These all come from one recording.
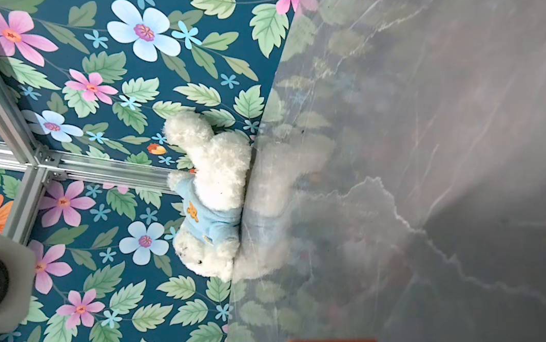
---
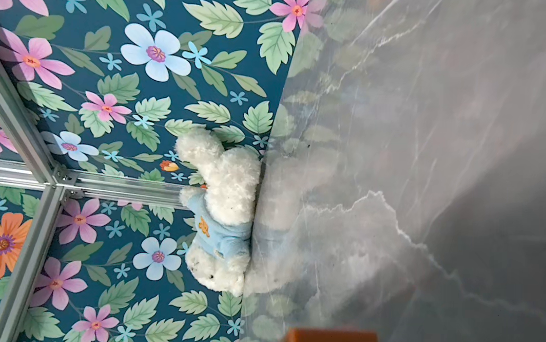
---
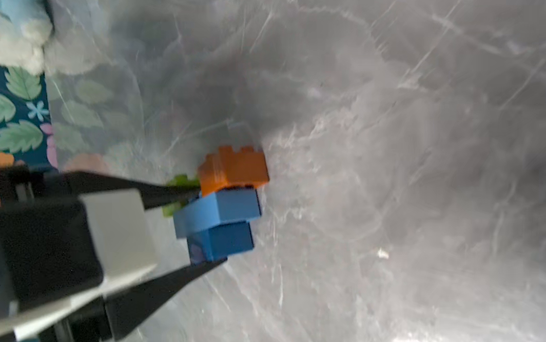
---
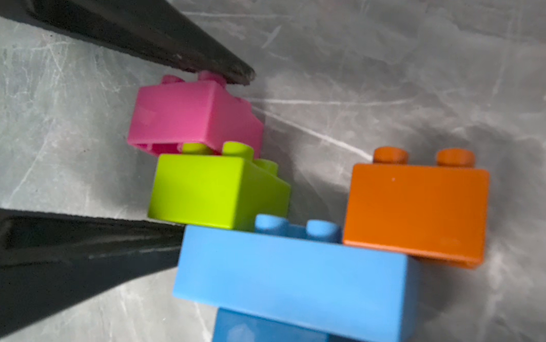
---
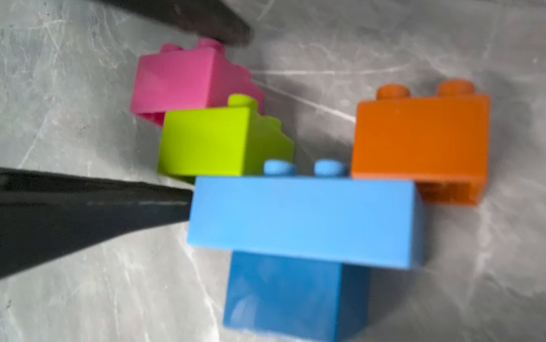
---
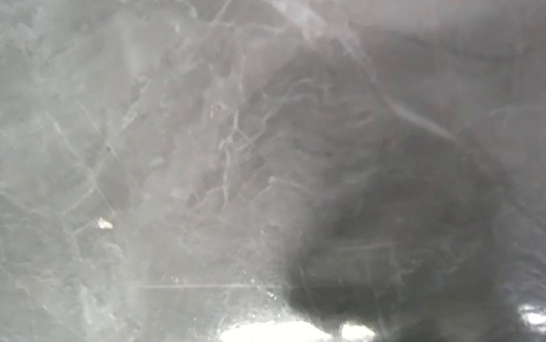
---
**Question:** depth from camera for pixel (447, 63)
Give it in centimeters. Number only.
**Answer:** 9.3

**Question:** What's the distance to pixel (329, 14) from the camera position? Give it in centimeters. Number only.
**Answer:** 10.4

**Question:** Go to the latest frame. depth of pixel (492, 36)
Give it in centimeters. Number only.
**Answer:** 8.8

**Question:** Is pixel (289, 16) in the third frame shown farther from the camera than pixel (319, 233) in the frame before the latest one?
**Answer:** Yes

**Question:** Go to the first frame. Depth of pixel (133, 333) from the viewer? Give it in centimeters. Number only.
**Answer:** 66.4

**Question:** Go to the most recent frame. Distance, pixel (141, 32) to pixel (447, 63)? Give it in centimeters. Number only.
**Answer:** 9.9

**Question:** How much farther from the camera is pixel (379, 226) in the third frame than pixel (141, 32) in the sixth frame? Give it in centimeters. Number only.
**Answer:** 3.6

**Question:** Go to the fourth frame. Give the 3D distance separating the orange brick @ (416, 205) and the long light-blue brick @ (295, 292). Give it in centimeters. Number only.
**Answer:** 3.3

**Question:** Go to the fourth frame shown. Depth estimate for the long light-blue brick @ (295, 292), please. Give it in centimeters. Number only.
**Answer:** 7.8

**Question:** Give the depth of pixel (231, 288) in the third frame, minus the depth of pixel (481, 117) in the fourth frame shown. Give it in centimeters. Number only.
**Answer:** 17.2

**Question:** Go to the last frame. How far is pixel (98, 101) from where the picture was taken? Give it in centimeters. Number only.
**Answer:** 13.9

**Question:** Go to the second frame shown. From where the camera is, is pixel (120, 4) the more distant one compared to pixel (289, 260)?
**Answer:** Yes

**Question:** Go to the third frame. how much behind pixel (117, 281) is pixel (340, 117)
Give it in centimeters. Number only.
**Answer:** 5.2

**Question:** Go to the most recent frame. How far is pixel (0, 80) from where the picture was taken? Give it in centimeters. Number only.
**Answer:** 15.5

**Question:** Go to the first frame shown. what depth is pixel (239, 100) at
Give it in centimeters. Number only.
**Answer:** 57.0

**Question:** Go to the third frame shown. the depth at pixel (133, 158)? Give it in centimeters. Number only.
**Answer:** 41.2

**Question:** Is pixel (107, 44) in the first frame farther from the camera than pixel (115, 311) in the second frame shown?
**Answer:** No

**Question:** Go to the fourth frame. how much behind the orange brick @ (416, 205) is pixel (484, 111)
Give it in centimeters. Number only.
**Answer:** 2.6

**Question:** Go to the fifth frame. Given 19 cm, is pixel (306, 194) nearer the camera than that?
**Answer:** Yes

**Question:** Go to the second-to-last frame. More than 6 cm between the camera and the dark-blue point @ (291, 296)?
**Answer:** Yes

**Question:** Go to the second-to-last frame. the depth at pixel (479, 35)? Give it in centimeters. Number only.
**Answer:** 10.6

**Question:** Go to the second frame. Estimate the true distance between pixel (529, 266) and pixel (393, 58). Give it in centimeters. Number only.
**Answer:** 11.0

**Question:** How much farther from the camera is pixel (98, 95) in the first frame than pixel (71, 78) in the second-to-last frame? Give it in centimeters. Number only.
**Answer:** 39.6

